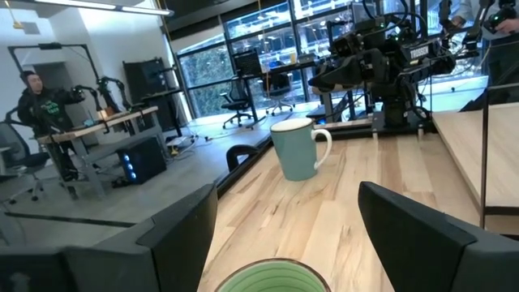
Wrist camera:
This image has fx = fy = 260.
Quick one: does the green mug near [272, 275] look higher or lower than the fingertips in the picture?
In the picture, the green mug near [272, 275] appears lower than the fingertips.
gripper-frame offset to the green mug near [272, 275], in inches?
Move 0.1 in left, 4.2 in down and 2.4 in forward.
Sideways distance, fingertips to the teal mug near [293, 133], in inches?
2.0 in right.
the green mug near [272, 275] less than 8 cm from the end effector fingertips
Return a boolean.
false
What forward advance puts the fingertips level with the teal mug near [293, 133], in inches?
Something like 16.0 in.
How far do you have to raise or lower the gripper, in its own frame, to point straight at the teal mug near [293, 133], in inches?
For the arm to point straight at the teal mug near [293, 133], its up/down shift in the gripper's frame is 3.7 in down.
